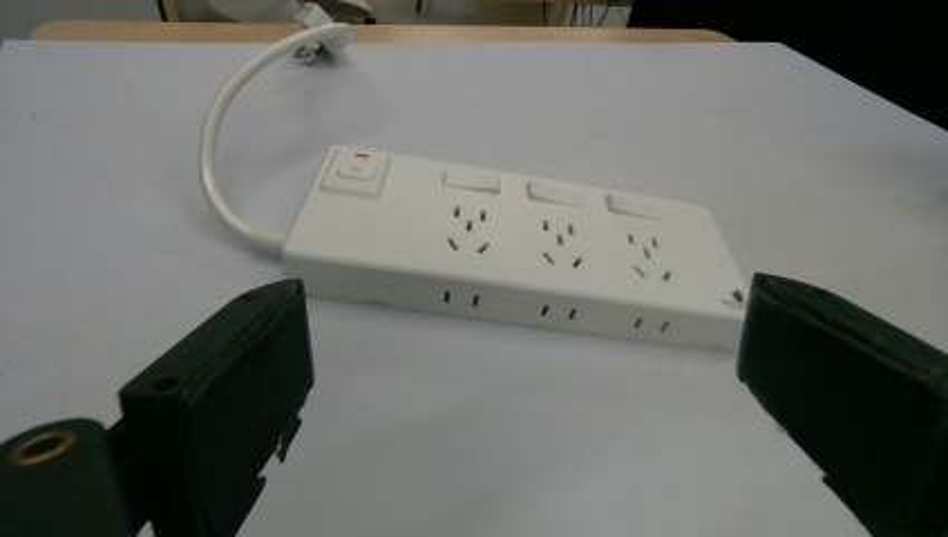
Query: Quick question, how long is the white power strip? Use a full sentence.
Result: The span of the white power strip along its longest direction is 20.9 centimetres.
